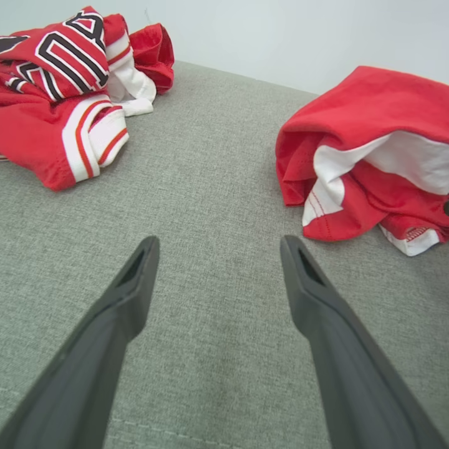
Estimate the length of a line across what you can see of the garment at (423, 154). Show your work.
Real size ≈ 10.3 cm
Opposite edges: (406, 255), (436, 82)
Apparent size = √((436 - 406)² + (255 - 82)²) = 176 px
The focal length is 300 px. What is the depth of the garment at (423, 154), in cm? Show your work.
Depth = focal length · real size / apparent size = 300 · 10.3 / 176 = 17.6 cm
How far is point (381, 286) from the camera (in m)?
0.178
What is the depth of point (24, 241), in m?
0.169
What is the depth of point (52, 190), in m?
0.186
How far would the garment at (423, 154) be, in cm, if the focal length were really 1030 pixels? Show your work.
Depth = focal length · real size / apparent size = 1030 · 10.3 / 176 = 60.3 cm
